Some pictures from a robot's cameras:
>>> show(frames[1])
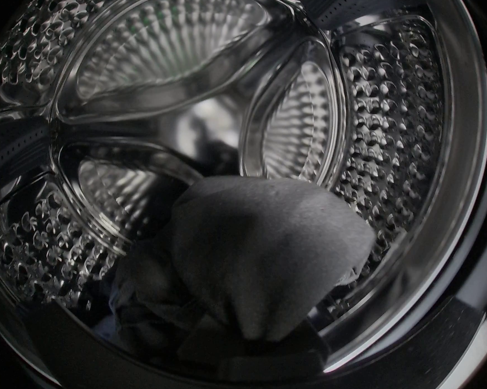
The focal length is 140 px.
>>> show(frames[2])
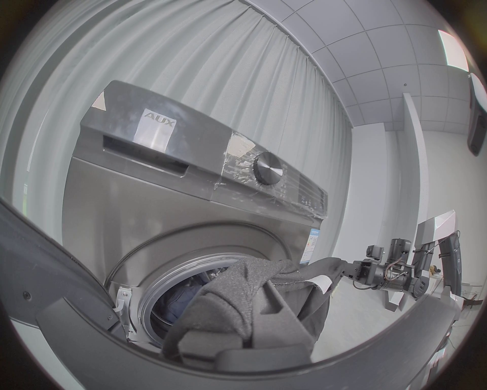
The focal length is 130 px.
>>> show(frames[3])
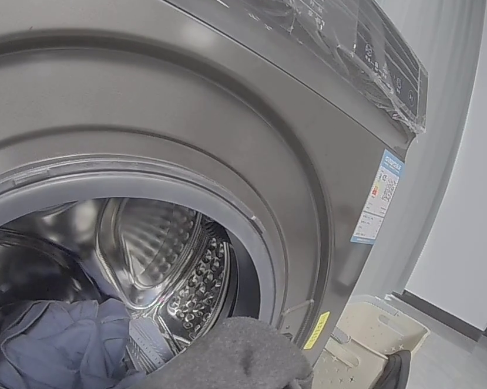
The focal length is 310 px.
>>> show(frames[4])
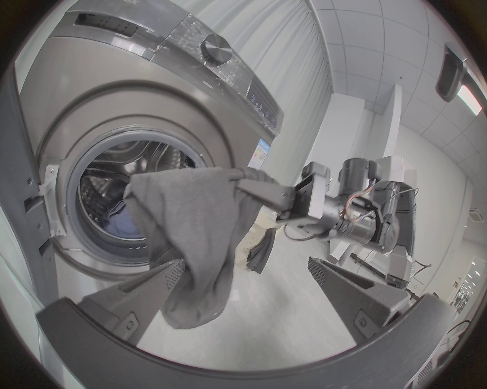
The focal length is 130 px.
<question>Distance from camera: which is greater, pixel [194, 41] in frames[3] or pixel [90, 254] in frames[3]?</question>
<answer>pixel [90, 254] in frames[3]</answer>
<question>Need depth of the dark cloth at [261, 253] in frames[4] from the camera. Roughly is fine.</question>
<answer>28 in</answer>
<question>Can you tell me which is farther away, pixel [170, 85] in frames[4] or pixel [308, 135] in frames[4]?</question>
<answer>pixel [308, 135] in frames[4]</answer>
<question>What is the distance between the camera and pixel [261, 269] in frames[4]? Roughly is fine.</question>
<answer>28 in</answer>
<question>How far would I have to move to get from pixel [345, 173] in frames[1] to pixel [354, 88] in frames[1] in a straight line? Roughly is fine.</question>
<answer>6 in</answer>
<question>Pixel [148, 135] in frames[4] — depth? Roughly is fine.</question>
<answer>7 in</answer>
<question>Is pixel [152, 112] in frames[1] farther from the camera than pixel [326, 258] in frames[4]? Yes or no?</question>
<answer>no</answer>
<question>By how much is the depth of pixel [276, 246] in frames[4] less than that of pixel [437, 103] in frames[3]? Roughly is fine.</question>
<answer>13 in</answer>
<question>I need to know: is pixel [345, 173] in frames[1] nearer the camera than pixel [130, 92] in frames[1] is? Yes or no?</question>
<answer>no</answer>
